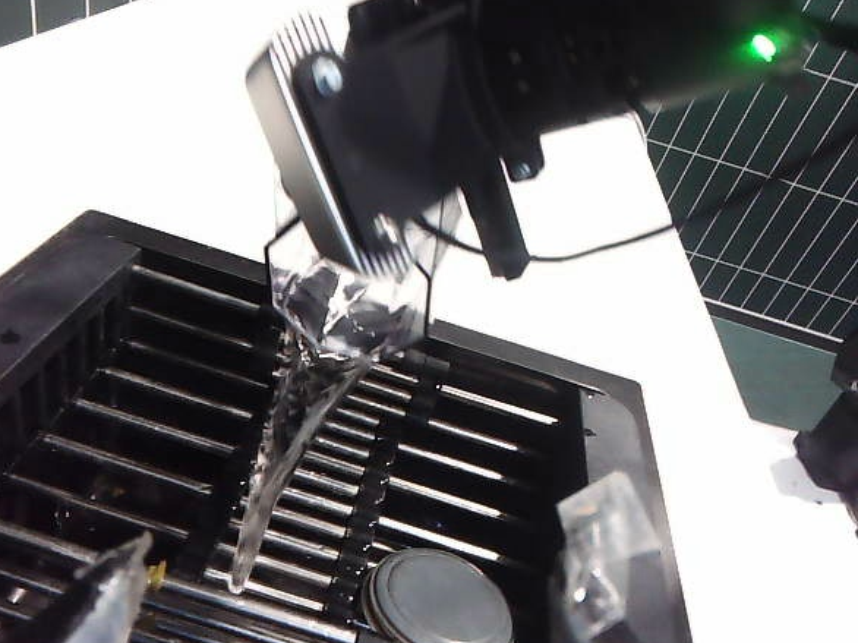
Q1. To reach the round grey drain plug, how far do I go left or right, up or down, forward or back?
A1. 2.5 centimeters right, then 21.7 centimeters down, then 16.2 centimeters forward.

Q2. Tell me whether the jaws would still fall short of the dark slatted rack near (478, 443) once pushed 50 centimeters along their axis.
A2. No.

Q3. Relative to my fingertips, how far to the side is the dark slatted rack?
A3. 5.8 centimeters right.

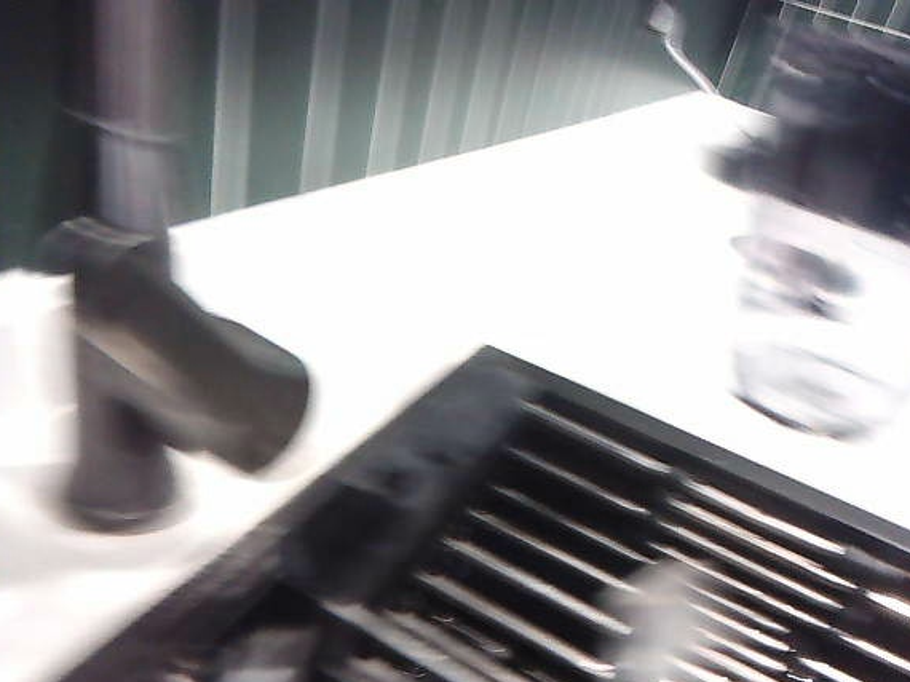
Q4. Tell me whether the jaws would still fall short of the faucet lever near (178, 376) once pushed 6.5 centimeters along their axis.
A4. Yes.

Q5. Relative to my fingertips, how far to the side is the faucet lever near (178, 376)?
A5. 8.8 centimeters left.

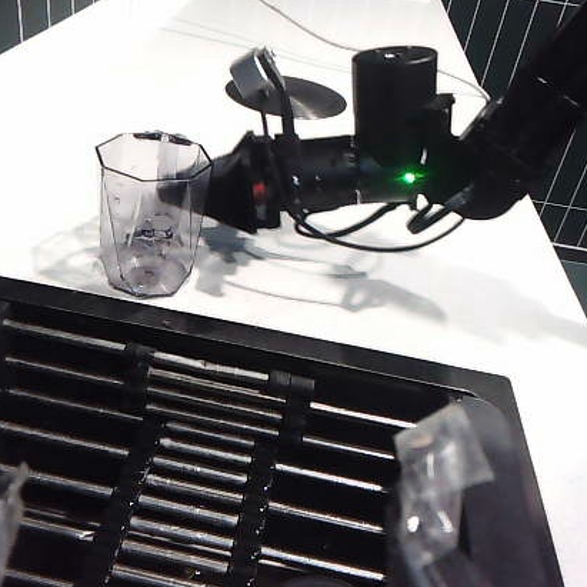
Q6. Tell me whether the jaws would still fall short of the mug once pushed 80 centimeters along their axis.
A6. No.

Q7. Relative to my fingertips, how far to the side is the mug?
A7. 6.7 centimeters left.

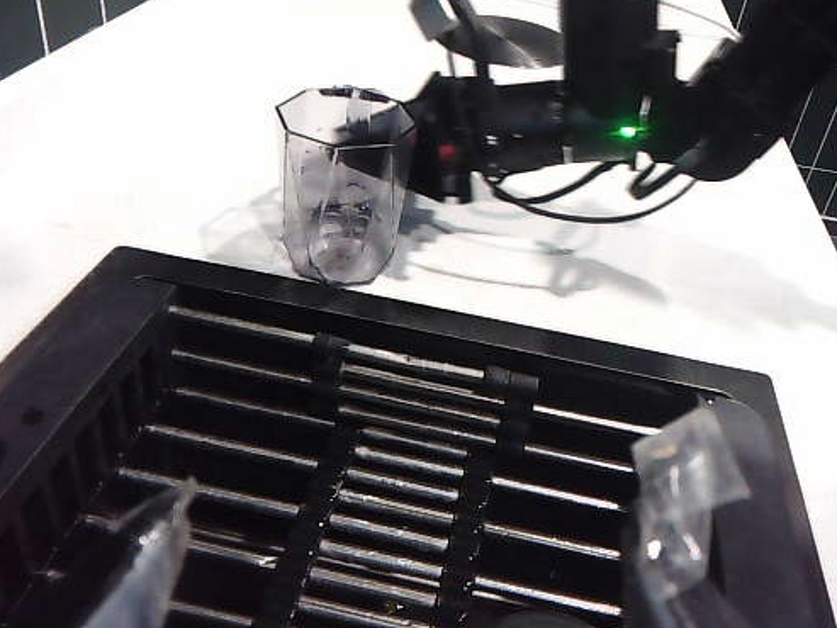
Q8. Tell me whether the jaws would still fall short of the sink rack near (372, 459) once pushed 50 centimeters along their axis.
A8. No.

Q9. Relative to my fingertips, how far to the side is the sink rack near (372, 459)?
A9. 4.9 centimeters left.

